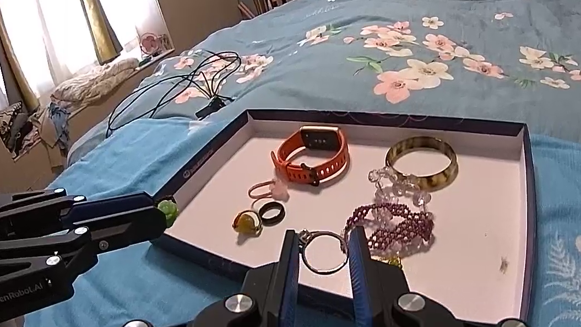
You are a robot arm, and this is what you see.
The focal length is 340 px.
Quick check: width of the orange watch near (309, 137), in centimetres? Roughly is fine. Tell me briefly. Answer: For the orange watch near (309, 137), the width is 7 centimetres.
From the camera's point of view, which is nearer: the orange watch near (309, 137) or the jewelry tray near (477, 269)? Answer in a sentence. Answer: Between the orange watch near (309, 137) and the jewelry tray near (477, 269), the one closer to the camera is the jewelry tray.
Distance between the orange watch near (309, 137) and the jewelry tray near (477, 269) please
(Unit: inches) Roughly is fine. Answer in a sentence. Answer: The distance from the orange watch near (309, 137) to the jewelry tray near (477, 269) is 8 inches.
